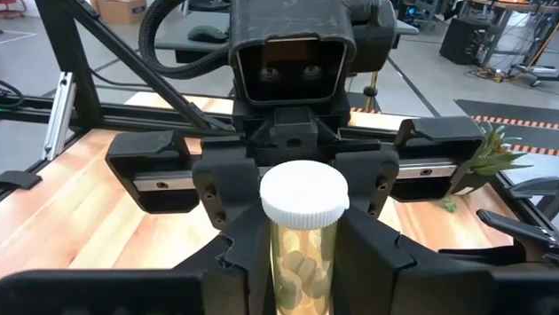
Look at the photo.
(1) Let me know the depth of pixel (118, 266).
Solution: Looks like 31.0 cm.
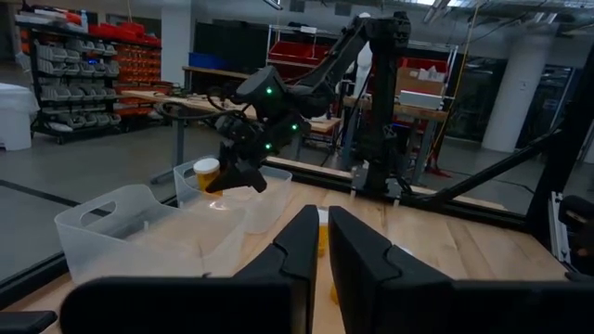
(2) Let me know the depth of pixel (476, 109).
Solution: Looks like 478.7 cm.
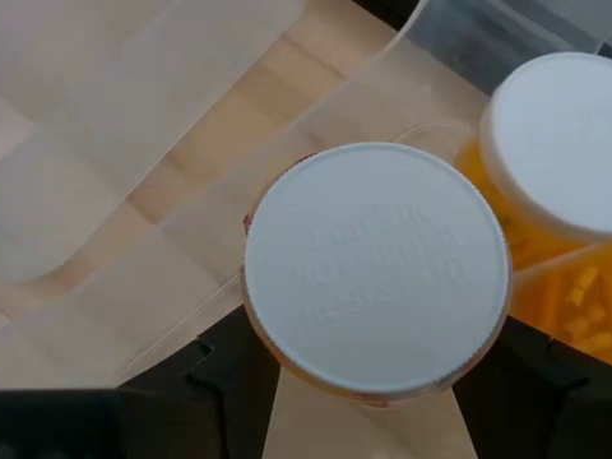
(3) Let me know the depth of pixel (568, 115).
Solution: Looks like 9.1 cm.
